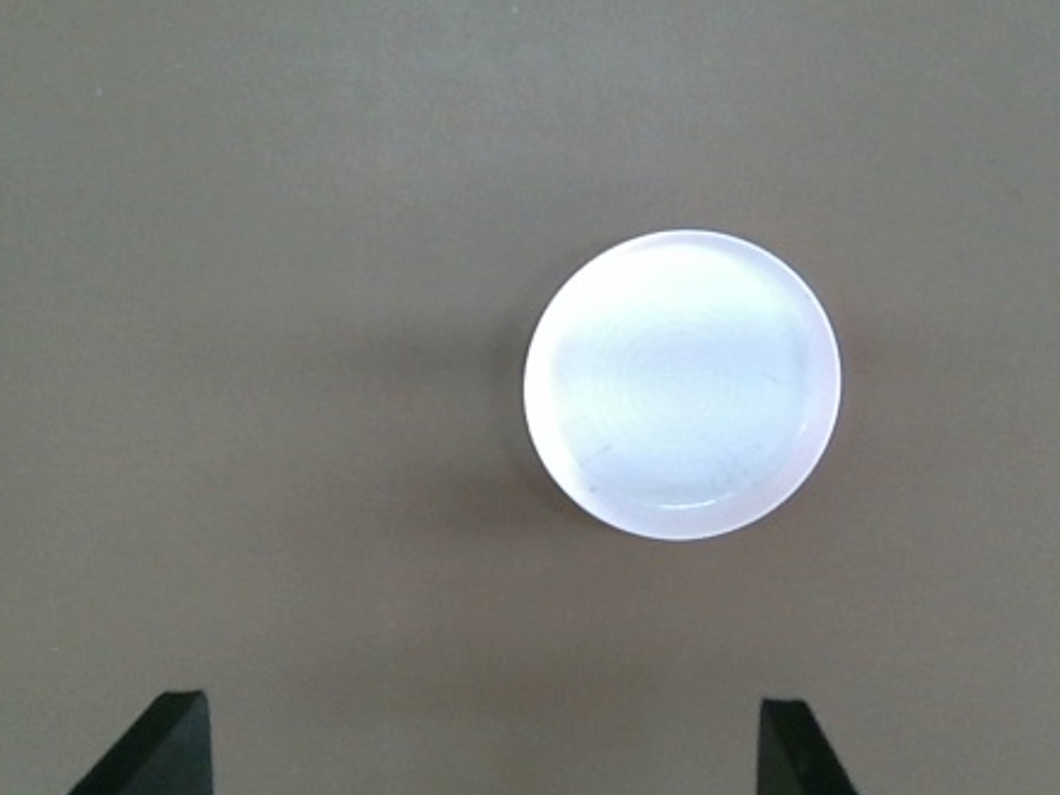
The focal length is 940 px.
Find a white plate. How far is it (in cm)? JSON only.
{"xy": [679, 390], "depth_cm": 56.2}
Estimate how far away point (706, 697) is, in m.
0.61
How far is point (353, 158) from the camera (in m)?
0.54
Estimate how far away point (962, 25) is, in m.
0.52
